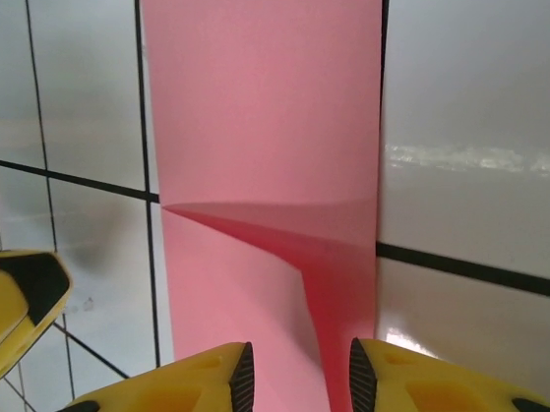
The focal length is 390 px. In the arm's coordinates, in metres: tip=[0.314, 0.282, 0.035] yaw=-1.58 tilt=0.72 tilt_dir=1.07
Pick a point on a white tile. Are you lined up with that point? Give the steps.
White tile: pixel (83, 16)
Going straight down, the gripper lands at: (350, 328)
Offset right in the image ≈ -0.129 m
Offset up in the image ≈ 0.112 m
Image right, in the arm's axes = (cos(yaw), sin(yaw)) = (cos(-1.58), sin(-1.58)) = (-0.009, -1.000)
Image up, in the arm's axes = (-sin(yaw), cos(yaw)) = (1.000, -0.009)
Move = offset right * image right + offset up * image up = -0.129 * (-0.009, -1.000) + 0.112 * (1.000, -0.009) = (0.113, 0.128) m
Target = tip + move = (0.314, 0.282) + (0.113, 0.128) = (0.427, 0.410) m
Distance to move = sqrt(0.113^2 + 0.128^2) = 0.171 m
Lined up (within 0.02 m)? 0.171 >= 0.02, so no
